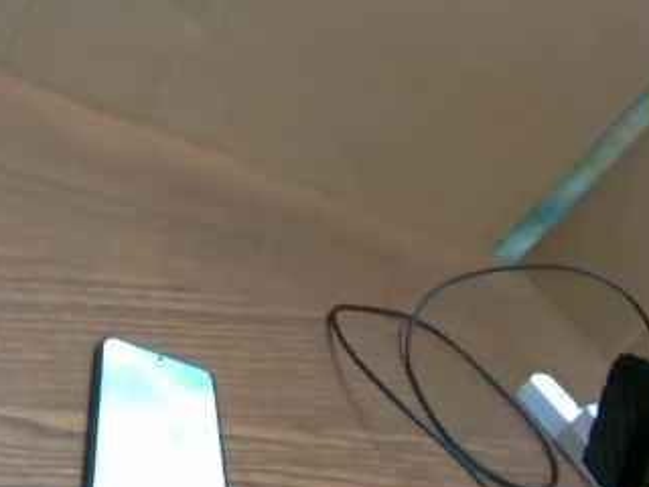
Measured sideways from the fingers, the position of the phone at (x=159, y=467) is 45 millimeters to the left.
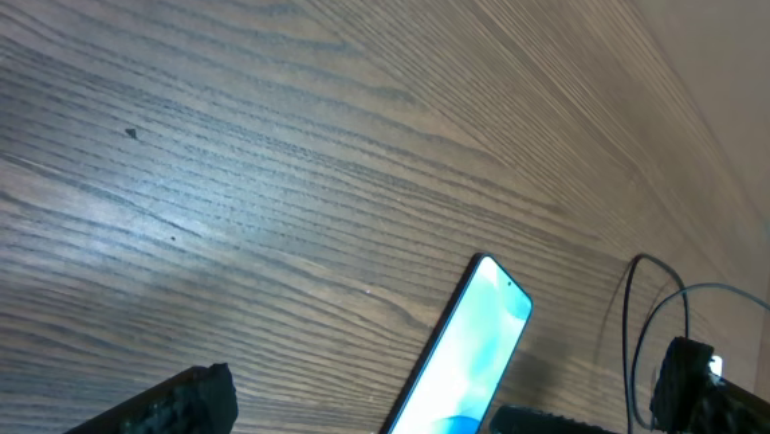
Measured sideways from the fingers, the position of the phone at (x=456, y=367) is 19 millimeters to the right.
